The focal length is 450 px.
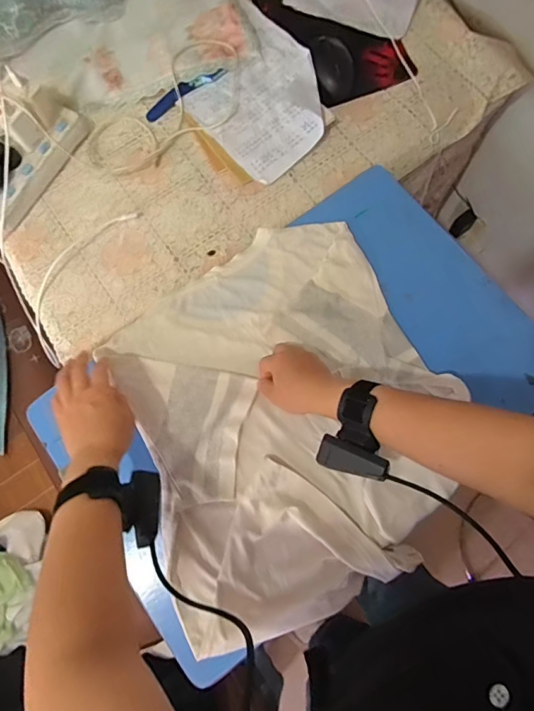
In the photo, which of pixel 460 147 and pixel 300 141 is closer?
pixel 300 141

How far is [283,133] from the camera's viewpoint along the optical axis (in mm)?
694

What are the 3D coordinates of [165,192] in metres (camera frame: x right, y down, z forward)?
(-0.153, -0.247, 0.684)

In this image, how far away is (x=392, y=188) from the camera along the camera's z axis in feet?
2.102

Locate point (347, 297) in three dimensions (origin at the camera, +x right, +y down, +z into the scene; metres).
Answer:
(0.107, -0.078, 0.604)

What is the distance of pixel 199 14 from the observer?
726 millimetres

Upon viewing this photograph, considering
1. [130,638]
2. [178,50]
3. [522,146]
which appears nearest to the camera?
[130,638]

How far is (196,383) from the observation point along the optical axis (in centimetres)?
58.3

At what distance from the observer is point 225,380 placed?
0.580 metres

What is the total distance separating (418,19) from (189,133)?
1.423 ft

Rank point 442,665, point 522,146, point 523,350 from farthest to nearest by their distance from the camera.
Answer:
point 522,146
point 523,350
point 442,665

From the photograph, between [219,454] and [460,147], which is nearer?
[219,454]

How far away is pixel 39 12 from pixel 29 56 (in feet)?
0.207

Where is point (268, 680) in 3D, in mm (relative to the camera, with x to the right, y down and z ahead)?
(3, 651, 905)

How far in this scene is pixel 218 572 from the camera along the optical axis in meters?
0.526

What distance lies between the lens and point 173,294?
0.612 m

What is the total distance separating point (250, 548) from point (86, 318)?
377 millimetres

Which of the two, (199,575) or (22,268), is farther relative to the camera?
(22,268)

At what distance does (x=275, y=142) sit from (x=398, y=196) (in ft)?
0.680

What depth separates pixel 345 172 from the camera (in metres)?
0.687

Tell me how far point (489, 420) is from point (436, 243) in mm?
336

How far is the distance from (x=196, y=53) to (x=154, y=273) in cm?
37.5

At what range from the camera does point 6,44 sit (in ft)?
2.261
